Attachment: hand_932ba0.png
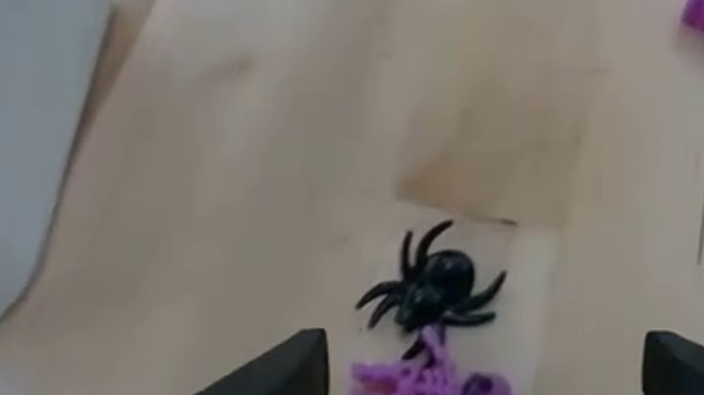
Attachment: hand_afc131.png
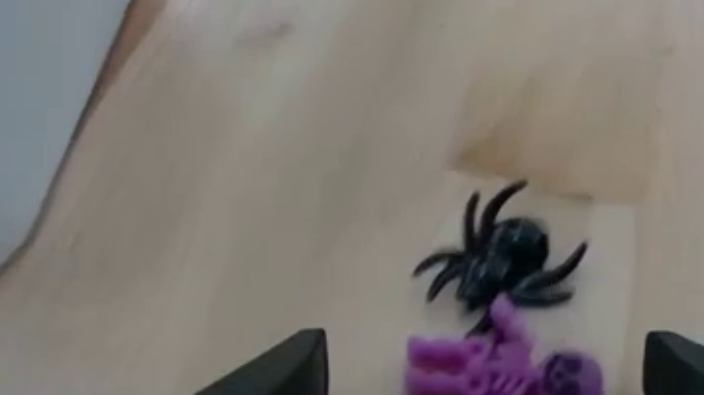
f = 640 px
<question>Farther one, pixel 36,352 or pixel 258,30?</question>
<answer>My answer is pixel 258,30.</answer>
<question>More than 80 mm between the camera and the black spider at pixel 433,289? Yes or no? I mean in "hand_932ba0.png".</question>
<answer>Yes.</answer>
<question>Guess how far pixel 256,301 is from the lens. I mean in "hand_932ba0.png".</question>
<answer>156 mm.</answer>
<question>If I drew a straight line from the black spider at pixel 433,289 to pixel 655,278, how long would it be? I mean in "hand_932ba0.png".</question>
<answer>Close to 53 mm.</answer>
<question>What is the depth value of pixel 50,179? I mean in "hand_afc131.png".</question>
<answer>It's about 150 mm away.</answer>
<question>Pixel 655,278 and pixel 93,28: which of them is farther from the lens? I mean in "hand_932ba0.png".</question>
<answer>Pixel 93,28 is farther.</answer>
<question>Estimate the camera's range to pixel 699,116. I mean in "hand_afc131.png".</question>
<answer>The depth is 143 mm.</answer>
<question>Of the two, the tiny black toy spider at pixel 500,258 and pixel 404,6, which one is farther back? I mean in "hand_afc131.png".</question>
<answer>Pixel 404,6 is the farther one.</answer>
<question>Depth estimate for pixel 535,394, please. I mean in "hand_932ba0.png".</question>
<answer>I'd say 135 mm.</answer>
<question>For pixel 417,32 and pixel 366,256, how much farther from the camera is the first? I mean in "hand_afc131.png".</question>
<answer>Pixel 417,32 is 36 mm farther back.</answer>
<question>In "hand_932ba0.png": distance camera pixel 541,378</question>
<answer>Maybe 136 mm.</answer>
